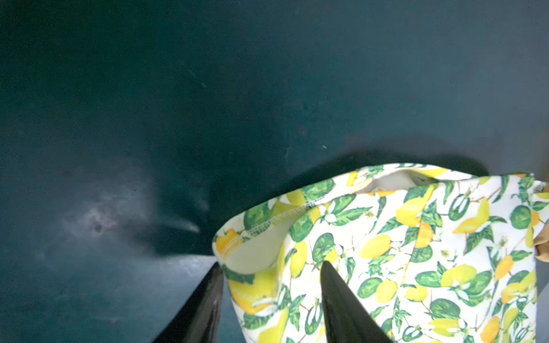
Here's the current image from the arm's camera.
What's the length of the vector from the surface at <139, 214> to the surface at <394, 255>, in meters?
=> 0.159 m
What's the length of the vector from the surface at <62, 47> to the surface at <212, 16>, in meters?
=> 0.048 m
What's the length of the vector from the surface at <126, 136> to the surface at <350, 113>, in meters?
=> 0.104 m
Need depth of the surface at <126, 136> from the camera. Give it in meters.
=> 0.073 m
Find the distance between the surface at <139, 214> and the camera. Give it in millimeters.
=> 84 mm
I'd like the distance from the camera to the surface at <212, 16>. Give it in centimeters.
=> 7.1 cm
